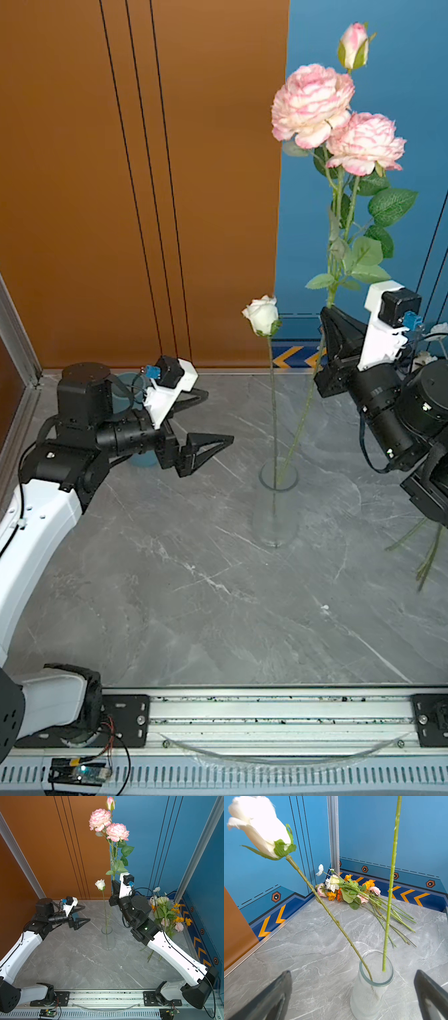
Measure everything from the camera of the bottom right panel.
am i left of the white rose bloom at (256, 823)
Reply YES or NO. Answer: NO
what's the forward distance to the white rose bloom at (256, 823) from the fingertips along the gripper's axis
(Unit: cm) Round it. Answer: About 8 cm.
